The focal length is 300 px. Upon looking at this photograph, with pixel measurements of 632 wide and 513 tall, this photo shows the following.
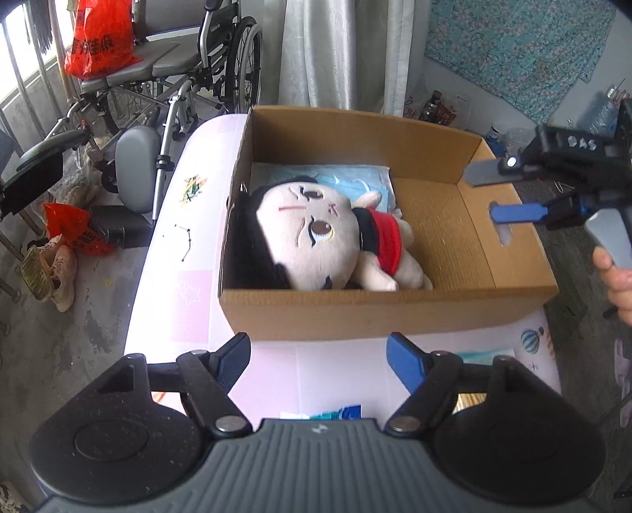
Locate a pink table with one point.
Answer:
(190, 276)

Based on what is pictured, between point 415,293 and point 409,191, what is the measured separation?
27.9cm

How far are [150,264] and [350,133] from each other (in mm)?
348

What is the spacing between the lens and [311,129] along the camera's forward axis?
15.63 inches

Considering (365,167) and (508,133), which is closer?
(365,167)

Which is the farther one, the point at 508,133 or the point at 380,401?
the point at 508,133

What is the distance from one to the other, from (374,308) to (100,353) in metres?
0.88

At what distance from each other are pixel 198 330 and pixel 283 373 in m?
0.11

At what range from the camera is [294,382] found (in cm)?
30.9

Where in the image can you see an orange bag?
(99, 40)

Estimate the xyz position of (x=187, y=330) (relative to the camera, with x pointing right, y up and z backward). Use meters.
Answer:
(-0.152, -0.070, -0.320)

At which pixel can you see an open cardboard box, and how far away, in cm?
[356,134], 41.1 cm

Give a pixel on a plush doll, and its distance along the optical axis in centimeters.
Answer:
(316, 233), 27.4 centimeters

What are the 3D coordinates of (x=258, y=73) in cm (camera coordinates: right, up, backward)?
(-24.2, 81.9, -100.9)

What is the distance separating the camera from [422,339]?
1.145 feet

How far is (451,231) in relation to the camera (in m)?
0.43

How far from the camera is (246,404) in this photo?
290 millimetres

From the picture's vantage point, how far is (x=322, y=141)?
1.369 ft

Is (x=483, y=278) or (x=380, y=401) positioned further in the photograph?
(x=483, y=278)

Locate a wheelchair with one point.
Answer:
(178, 79)

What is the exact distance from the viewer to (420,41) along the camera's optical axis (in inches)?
24.66

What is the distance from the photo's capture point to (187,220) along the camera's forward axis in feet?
1.29
